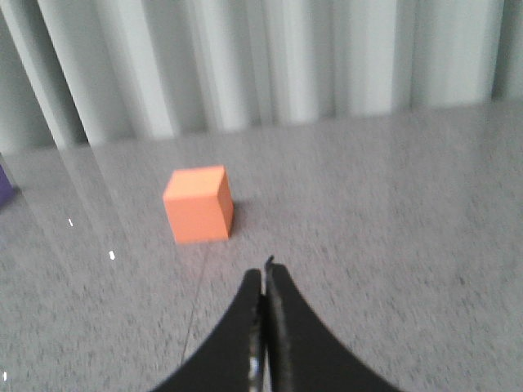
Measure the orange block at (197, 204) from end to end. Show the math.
Real size ≈ 8.5 cm
Edges: (194, 168), (202, 241)
Apparent size = sqrt((202 - 194)^2 + (241 - 168)^2) = 73 px
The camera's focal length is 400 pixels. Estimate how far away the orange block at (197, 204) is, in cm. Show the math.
Depth = focal length * real size / apparent size = 400 * 8.5 / 73 = 46.6 cm
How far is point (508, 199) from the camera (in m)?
0.45
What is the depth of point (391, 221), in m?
0.44
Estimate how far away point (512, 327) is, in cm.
31.0
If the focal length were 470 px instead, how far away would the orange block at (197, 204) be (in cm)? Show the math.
Depth = focal length * real size / apparent size = 470 * 8.5 / 73 = 54.7 cm
